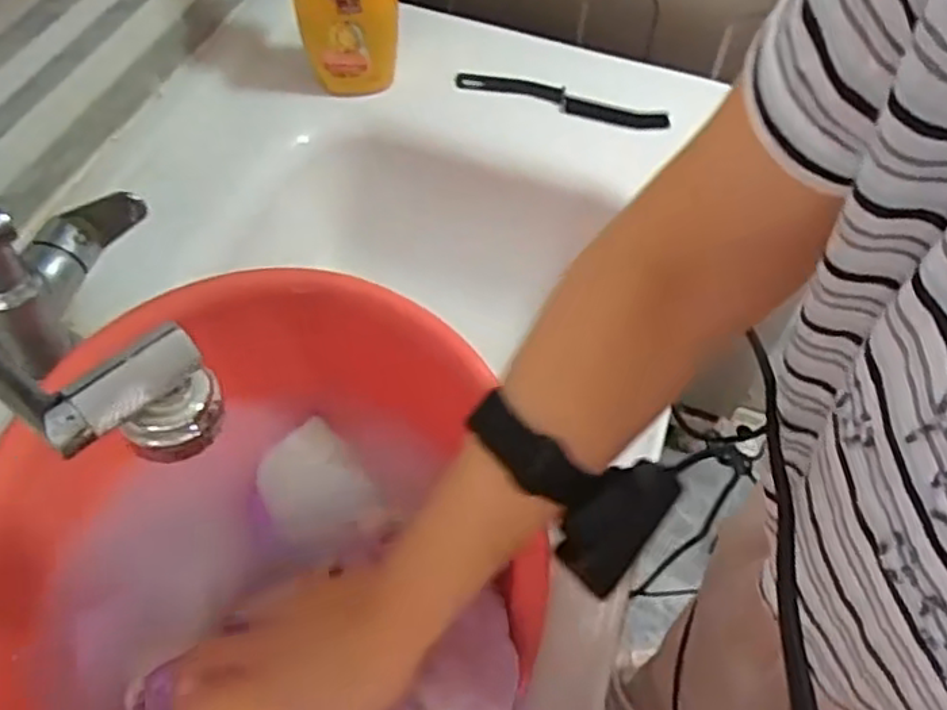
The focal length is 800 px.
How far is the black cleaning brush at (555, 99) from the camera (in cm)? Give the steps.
Opposite edges: (456, 75), (669, 126)
Real span parallel to the image plane ≈ 21.3 cm
Apparent span = √((669 - 456)² + (126 - 75)²) = 219 px
Depth = focal length · real span / apparent span = 800 · 21.3 / 219 = 77.8 cm
